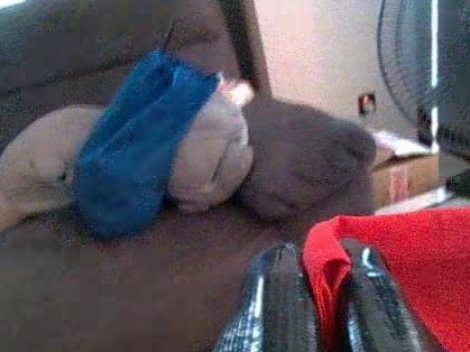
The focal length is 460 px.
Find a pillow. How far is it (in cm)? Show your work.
Position in the image: (311, 151)
Edge pixels: (253, 157), (370, 163)
Size in pixels = sqrt((370 - 253)**2 + (163 - 157)**2) = 117 px
Real size ~ 21.0 cm
Distance = focal length * real size / size in pixels = 460 * 21.0 / 117 = 82.6 cm
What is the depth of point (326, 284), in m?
0.076
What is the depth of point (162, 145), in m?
0.782
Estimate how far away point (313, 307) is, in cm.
6.8
